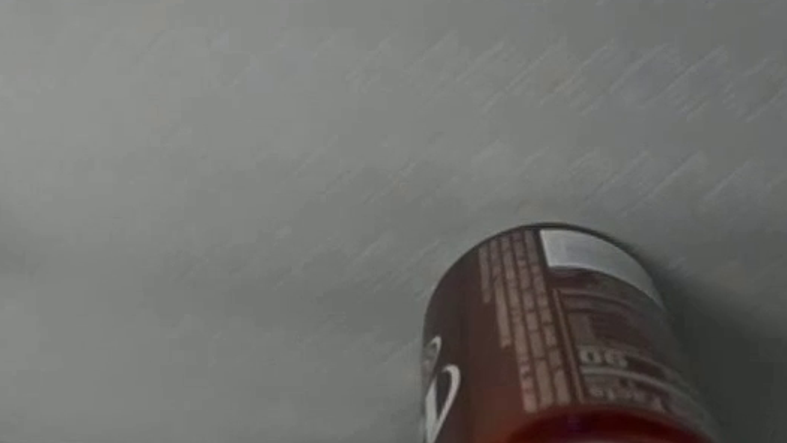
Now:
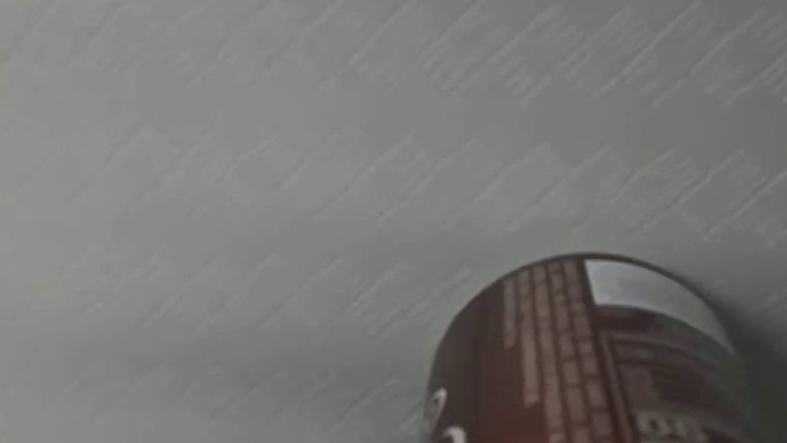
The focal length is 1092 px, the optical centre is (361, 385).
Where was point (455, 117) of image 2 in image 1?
[429, 122]
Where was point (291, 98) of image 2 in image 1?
[300, 105]
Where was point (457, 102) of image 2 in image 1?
[430, 110]
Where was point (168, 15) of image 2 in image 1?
[204, 40]
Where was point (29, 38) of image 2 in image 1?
[92, 56]
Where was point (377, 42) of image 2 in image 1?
[368, 63]
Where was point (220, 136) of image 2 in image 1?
[244, 135]
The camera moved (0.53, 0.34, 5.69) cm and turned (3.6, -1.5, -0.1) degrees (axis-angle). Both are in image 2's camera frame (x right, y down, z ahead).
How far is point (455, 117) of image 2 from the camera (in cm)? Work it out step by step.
In image 1: (429, 122)
Lens distortion: small
Corrected for the turn = (429, 122) rotated by (-3.6, 1.5, 0.1) degrees = (457, 193)
Shift in y = 193 − 117 = 76 px
Pixels from centre = 193 − 385 = -192 px
Depth = (focal length × move down − pixels from centre × move ahead) ÷ shift = (1092 × 0.34 − (-192) × 5.69) ÷ 76 = (371.28 − (-1092.48)) ÷ 76 = 1463.76 ÷ 76 = 19.3 cm
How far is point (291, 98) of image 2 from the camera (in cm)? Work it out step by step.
In image 1: (300, 105)
Lens distortion: small
Corrected for the turn = (300, 105) rotated by (-3.6, 1.5, 0.1) degrees = (330, 177)
Shift in y = 177 − 98 = 79 px
Pixels from centre = 177 − 385 = -208 px
Depth = (focal length × move down − pixels from centre × move ahead) ÷ shift = (1092 × 0.34 − (-208) × 5.69) ÷ 79 = (371.28 − (-1183.52)) ÷ 79 = 1554.8 ÷ 79 = 19.7 cm
